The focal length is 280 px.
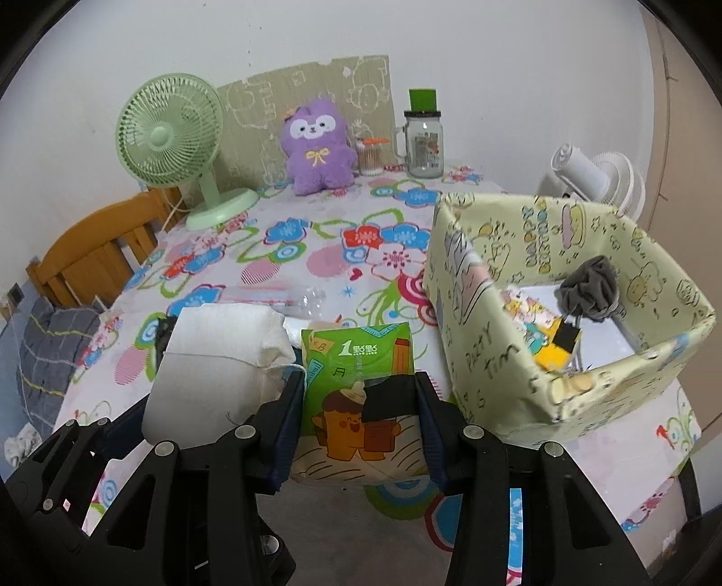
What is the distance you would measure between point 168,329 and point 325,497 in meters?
0.200

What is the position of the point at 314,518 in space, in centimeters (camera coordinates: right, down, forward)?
(-2.6, 12.2, 12.7)

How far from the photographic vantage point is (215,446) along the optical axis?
0.219 feet

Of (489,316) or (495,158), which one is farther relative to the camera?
(495,158)

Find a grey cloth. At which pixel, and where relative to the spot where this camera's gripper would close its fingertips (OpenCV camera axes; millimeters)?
[589,289], offset (183, -52, 36)

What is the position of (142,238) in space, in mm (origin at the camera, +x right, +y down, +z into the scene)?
(-614, -201, 594)

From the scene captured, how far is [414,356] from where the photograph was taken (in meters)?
0.205

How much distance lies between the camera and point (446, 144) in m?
0.571

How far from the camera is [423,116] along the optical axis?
0.412m

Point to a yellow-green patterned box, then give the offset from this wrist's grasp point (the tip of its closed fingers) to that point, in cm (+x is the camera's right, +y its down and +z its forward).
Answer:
(497, 338), offset (5.2, -2.5, -3.2)

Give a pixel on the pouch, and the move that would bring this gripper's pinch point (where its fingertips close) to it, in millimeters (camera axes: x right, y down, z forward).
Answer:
[217, 374], offset (-67, -6, -14)

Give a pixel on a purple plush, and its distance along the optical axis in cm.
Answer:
(316, 149), 45.5 cm

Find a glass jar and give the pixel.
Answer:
(424,140)

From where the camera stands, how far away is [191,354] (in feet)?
0.400

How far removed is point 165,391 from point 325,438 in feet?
0.287

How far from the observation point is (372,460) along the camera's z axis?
0.088 metres

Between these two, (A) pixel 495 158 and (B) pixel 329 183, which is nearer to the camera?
(B) pixel 329 183

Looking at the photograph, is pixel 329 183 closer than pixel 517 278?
No

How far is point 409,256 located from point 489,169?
0.532m

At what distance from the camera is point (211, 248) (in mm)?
397

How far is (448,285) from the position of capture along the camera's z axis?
0.517ft

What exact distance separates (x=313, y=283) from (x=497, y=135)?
2.094 feet

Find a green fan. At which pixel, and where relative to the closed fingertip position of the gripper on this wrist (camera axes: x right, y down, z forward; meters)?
[169, 135], offset (-0.302, -0.313, 0.172)
